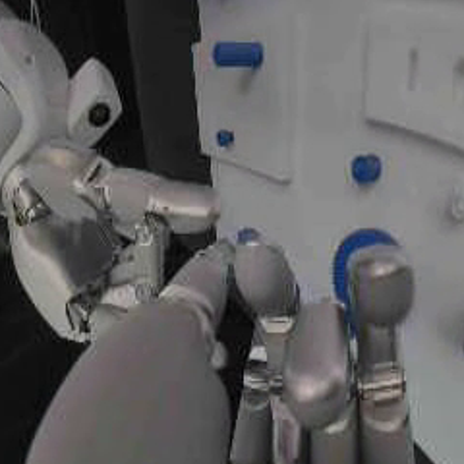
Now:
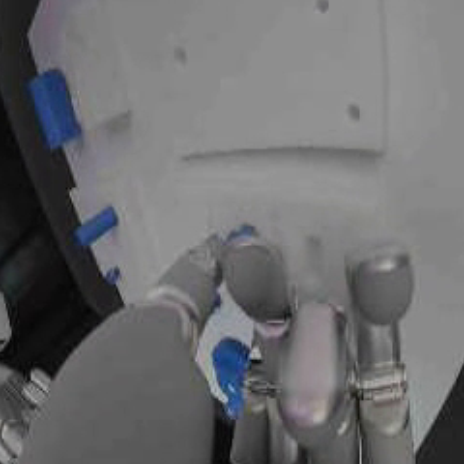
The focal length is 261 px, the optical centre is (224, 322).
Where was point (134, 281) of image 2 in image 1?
[250, 146]
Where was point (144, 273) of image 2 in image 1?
[270, 132]
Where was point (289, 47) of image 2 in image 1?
out of view
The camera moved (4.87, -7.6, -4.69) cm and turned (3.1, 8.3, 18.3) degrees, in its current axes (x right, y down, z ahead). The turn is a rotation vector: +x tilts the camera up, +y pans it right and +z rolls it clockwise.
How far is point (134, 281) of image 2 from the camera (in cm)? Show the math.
Match in image 1: (250, 146)
Lens distortion: too large to triangulate
Depth ≈ 26.8 cm
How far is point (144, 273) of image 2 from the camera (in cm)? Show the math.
Match in image 1: (270, 132)
Lens distortion: too large to triangulate
Depth ≈ 24.3 cm
